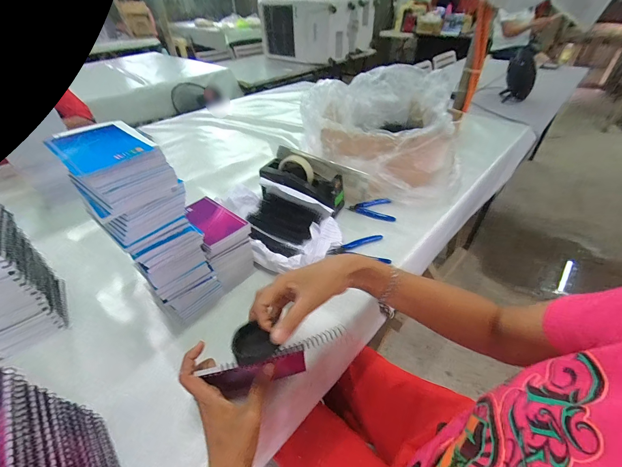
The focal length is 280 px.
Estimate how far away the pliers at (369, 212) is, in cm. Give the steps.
Edges: (348, 208), (395, 218)
True span across the view ≈ 12.1 cm
Span in the image = √((395 - 348)² + (218 - 208)²) = 48 px
Depth = focal length · true span / span in the image = 280 · 12.1 / 48 = 70.6 cm
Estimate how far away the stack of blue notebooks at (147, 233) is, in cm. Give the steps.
Edges: (87, 126), (210, 306)
True span across the view ≈ 32.3 cm
Span in the image = √((210 - 87)² + (306 - 126)²) = 218 px
Depth = focal length · true span / span in the image = 280 · 32.3 / 218 = 41.5 cm
